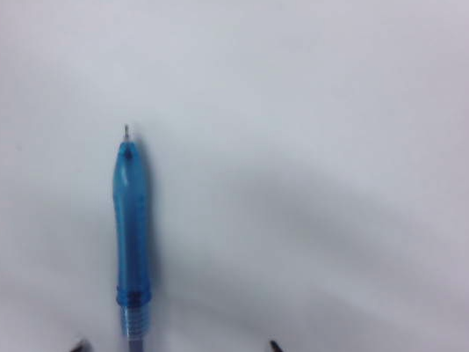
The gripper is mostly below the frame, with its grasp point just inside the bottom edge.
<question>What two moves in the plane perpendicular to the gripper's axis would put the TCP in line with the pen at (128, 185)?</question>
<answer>left 18 mm / up 22 mm</answer>
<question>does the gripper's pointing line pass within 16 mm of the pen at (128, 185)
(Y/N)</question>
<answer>N</answer>
